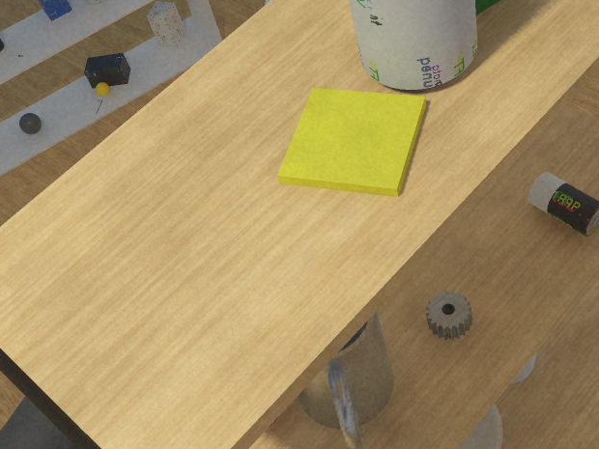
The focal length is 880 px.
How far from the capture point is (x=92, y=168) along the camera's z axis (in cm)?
45.9

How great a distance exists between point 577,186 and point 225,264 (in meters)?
0.352

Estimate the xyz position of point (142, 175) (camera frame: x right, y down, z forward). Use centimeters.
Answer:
(-7.9, -2.5, 44.9)

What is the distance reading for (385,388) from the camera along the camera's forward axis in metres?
0.572

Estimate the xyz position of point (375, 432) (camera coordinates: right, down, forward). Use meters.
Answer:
(0.049, 0.135, 0.574)

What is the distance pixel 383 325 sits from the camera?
0.620 m

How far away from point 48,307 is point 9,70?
7.503 ft

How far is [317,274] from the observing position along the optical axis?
1.280 ft

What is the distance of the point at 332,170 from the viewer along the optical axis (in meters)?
0.417

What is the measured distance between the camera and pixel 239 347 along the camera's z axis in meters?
0.376

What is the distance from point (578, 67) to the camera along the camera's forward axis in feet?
1.420

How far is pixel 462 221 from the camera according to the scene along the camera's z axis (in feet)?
2.163

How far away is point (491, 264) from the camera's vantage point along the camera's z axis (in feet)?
2.073

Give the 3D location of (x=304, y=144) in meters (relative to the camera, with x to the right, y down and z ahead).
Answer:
(0.003, -0.039, 0.431)

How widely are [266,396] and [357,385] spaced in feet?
0.618

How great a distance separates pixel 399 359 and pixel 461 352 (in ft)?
0.137
